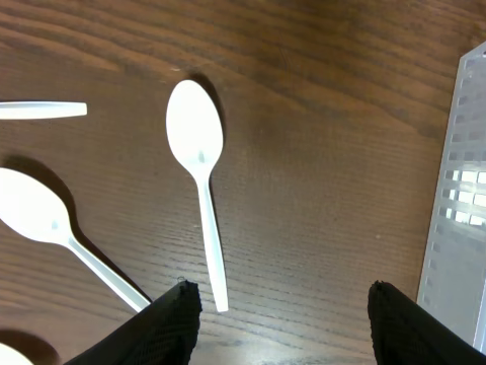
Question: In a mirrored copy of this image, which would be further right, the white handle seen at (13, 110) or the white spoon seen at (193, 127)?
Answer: The white handle

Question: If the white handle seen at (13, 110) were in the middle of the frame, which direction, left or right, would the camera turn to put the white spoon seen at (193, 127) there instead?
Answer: Right

